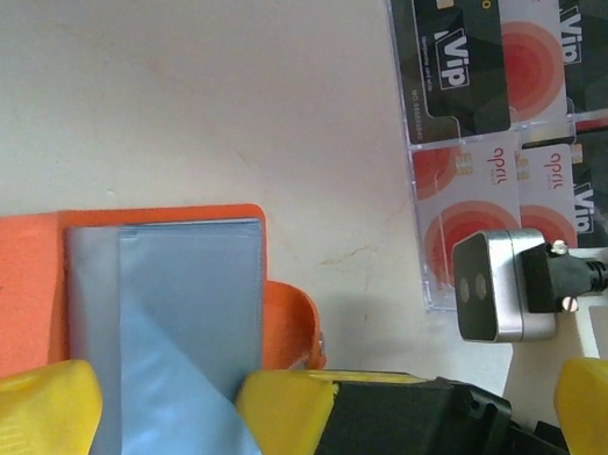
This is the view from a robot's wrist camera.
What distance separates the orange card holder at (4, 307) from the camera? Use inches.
In this image, the depth of the orange card holder at (4, 307) is roughly 5 in.
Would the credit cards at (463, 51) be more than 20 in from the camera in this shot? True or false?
false
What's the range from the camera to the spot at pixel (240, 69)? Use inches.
In this image, the depth of the spot at pixel (240, 69) is roughly 7 in.
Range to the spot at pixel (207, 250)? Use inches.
The range from the camera to the spot at pixel (207, 250) is 6 in.
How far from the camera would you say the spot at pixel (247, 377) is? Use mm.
The distance between the lens and the spot at pixel (247, 377) is 164 mm.
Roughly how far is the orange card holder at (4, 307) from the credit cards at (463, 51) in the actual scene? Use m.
In the real scene, the orange card holder at (4, 307) and the credit cards at (463, 51) are separated by 0.23 m, point to point.
